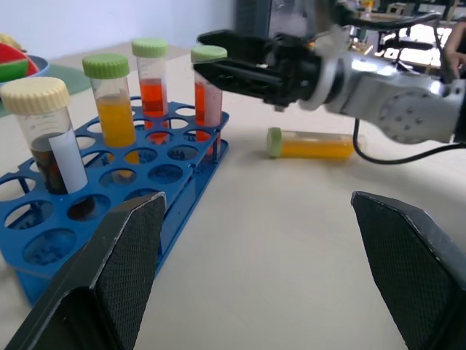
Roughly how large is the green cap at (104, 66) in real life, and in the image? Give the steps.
Real span ≈ 3.2 cm
Edges: (84, 68), (128, 64)
Span in pixels = √((128 − 84)² + (68 − 64)²) = 44 px
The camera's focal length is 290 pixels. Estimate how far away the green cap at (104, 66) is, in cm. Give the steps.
Depth = focal length × real span / span in pixels = 290 × 3.2 / 44 = 21.1 cm
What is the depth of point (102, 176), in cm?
22.6
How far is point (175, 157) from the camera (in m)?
0.27
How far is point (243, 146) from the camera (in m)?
0.35
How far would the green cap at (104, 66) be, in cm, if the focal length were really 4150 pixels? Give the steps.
Depth = focal length × real span / span in pixels = 4150 × 3.2 / 44 = 301.8 cm
